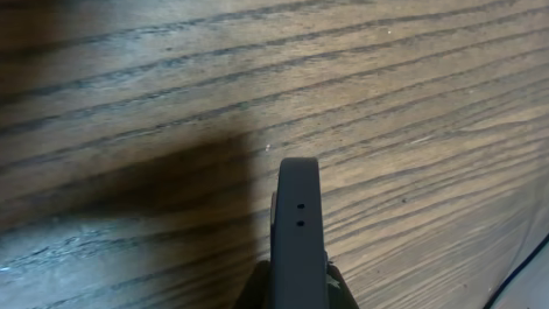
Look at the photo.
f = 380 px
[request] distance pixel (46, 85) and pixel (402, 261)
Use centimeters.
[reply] about 16 centimeters
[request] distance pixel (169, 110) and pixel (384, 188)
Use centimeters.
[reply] about 9 centimeters
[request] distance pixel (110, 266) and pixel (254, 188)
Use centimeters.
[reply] about 4 centimeters
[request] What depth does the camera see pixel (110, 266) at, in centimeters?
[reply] about 10 centimeters
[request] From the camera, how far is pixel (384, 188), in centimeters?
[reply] about 14 centimeters
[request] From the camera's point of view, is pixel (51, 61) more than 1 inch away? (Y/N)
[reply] Y
